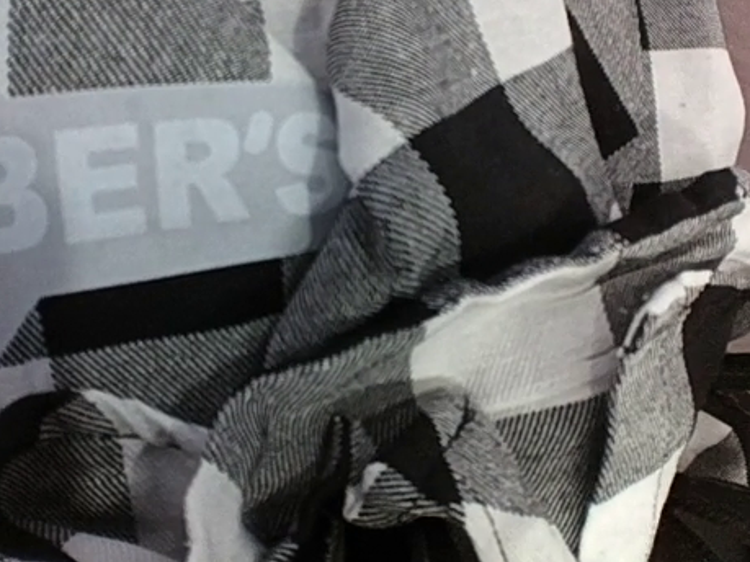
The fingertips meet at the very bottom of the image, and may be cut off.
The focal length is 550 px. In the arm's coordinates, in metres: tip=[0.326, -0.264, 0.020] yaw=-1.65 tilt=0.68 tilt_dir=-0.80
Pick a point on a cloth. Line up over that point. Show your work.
Cloth: pixel (290, 170)
Where the gripper would land: (378, 536)
Offset right in the picture ≈ -0.019 m
Offset up in the picture ≈ 0.065 m
Picture right, in the arm's axes = (cos(yaw), sin(yaw)) = (cos(-1.65), sin(-1.65)) = (-0.079, -0.997)
Picture up, in the arm's axes = (-sin(yaw), cos(yaw)) = (0.997, -0.079)
Move = offset right * picture right + offset up * picture up = -0.019 * (-0.079, -0.997) + 0.065 * (0.997, -0.079) = (0.066, 0.014) m
Target = tip + move = (0.326, -0.264) + (0.066, 0.014) = (0.392, -0.250) m
Distance to move = sqrt(0.066^2 + 0.014^2) = 0.067 m
Lined up before the move (within 0.02 m)? 0.067 >= 0.02, so no
